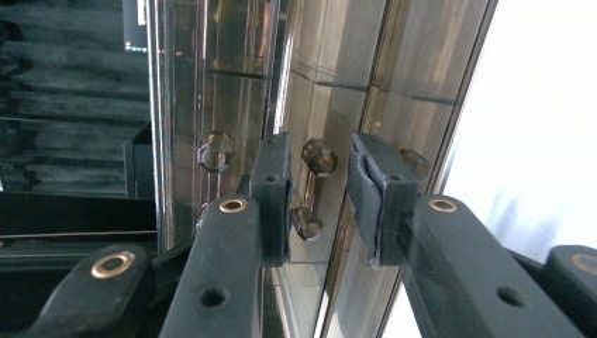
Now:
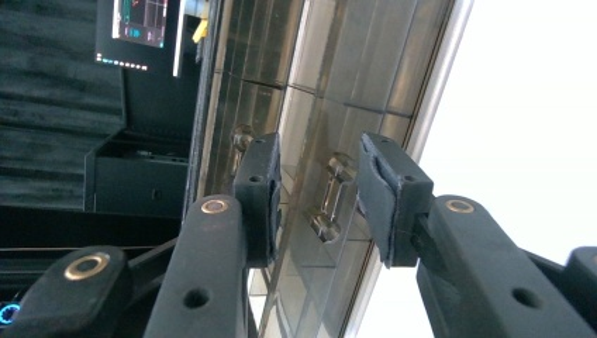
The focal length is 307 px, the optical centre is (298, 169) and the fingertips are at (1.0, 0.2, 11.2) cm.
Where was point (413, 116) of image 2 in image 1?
[457, 99]
